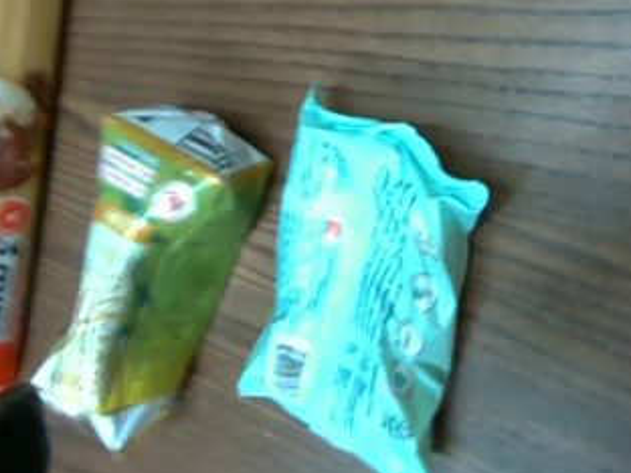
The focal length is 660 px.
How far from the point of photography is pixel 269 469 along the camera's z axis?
289 millimetres

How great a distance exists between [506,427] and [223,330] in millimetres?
123

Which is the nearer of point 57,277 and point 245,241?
point 245,241

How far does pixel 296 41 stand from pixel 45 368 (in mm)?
166

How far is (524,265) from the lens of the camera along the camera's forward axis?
22.3cm

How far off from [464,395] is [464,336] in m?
0.022

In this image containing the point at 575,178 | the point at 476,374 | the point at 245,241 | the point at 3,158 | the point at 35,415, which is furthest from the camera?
the point at 3,158

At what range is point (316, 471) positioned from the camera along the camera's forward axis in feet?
0.911

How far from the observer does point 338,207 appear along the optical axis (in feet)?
0.739

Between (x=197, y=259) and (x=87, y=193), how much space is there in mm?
89

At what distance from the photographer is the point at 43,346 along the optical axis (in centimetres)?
34.6

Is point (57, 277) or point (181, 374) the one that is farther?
point (57, 277)

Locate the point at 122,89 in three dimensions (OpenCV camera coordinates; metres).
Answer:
(-0.087, -0.067, 0.297)

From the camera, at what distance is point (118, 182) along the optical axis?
0.232m

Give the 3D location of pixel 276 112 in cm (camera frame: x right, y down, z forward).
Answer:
(-1.6, -5.0, 26.0)

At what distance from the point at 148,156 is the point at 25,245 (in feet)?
0.424

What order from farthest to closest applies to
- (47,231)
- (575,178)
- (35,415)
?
(47,231), (575,178), (35,415)

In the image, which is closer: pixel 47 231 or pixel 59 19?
pixel 59 19

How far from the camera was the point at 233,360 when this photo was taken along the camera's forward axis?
28.9 cm

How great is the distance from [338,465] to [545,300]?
11.0 cm

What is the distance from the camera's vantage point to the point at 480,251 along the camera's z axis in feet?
0.754

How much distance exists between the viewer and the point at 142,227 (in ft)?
0.753

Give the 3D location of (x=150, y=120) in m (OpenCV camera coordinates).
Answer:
(-0.059, -0.042, 0.238)
